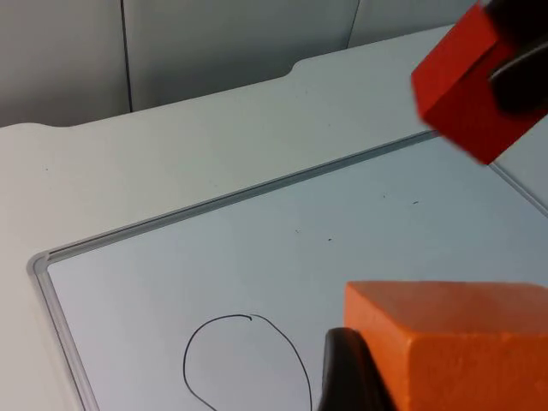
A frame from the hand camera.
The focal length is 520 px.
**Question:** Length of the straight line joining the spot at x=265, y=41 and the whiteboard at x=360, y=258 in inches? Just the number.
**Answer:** 16.6

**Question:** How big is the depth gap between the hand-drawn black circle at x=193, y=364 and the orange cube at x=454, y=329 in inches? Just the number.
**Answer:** 14.9

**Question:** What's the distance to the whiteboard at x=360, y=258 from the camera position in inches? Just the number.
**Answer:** 22.8

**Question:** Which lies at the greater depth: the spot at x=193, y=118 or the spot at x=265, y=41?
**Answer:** spot at x=265, y=41

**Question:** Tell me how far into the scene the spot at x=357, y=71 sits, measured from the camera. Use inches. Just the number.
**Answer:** 33.7

